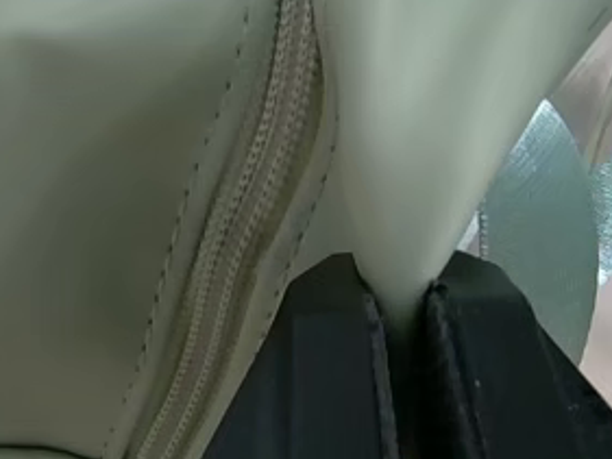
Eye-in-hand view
Prompt: The spot at pixel (x=138, y=292) — depth? Round it.
Response: 0.12m

Prompt: what is distance of the spot at pixel (x=181, y=390) to the camera
Round it.
Response: 0.12m

Prompt: What's the range from the camera to the spot at pixel (x=351, y=203)? Round it.
Response: 0.09m

